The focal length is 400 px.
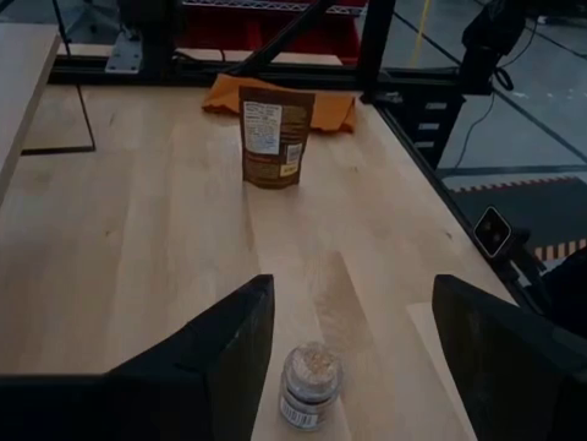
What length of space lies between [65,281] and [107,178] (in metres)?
0.155

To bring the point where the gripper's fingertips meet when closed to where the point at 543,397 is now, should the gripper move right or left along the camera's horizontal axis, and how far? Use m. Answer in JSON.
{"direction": "right", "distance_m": 0.023}

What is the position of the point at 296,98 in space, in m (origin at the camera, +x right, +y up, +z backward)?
(0.004, 0.127, -0.415)

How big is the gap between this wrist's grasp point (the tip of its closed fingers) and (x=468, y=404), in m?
0.038

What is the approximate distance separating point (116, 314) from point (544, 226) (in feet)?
6.214

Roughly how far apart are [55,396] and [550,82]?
4.032 m

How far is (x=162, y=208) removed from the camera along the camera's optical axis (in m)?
0.444

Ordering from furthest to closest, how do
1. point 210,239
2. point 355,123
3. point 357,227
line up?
point 355,123 → point 357,227 → point 210,239

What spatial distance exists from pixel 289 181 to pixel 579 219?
1888mm

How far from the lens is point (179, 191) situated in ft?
1.537

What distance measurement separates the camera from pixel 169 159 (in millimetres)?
516

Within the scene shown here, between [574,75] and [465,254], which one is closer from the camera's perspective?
[465,254]

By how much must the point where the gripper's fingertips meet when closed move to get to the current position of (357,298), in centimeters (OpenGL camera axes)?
(4.4, -5.4, -26.6)

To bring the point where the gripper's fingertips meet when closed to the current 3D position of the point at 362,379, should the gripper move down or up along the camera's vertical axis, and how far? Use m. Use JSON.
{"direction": "down", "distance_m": 0.107}

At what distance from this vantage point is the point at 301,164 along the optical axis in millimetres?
535

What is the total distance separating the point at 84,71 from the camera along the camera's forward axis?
650mm

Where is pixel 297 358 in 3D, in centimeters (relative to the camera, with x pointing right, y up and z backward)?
(0.3, -9.0, -25.8)

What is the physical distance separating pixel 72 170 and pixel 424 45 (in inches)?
134.54

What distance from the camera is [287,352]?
327 mm

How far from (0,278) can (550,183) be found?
2.339 meters

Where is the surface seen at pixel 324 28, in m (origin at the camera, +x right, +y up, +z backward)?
(0.161, 0.977, -2.017)

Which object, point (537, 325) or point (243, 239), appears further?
point (243, 239)

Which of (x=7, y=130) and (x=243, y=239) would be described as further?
(x=243, y=239)

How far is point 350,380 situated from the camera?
1.023ft

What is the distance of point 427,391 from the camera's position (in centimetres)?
30.9

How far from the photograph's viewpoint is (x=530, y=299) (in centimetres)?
38.6

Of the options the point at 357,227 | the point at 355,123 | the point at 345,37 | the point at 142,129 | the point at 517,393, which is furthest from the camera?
the point at 345,37
